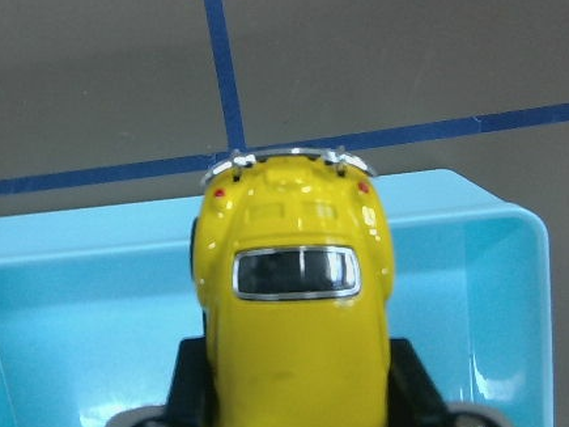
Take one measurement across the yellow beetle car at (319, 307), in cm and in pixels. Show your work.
True size ≈ 4.1 cm
Edge pixels: (203, 307), (383, 307)
Apparent size = 383 − 203 = 180 px
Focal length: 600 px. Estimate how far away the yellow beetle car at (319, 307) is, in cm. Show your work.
Distance from the camera = focal length × true size ÷ apparent size = 600 × 4.1 ÷ 180 = 13.7 cm
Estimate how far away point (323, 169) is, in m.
0.15
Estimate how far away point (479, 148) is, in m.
0.34
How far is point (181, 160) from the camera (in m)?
0.35
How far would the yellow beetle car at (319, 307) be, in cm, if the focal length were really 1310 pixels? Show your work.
Distance from the camera = focal length × true size ÷ apparent size = 1310 × 4.1 ÷ 180 = 29.8 cm
